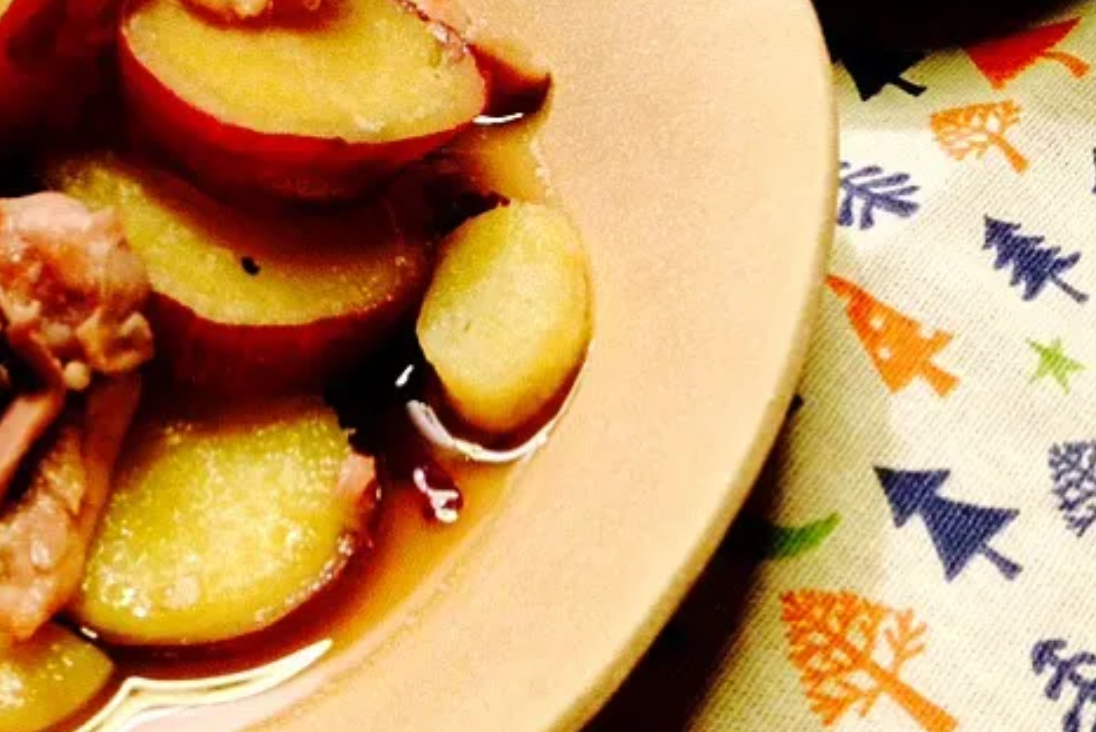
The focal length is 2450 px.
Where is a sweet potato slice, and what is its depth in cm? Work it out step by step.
Pixel: (255, 278)
Opposite edges: (48, 175), (391, 325)
Size in pixels = √((391 − 48)² + (325 − 175)²) = 374 px
Real size ≈ 4.6 cm
Distance = focal length × real size / size in pixels = 2450 × 4.6 / 374 = 30.1 cm
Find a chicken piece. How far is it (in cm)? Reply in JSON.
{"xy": [52, 516], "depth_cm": 27.8}
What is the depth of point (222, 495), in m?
0.29
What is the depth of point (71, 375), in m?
0.28
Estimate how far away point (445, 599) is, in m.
0.29
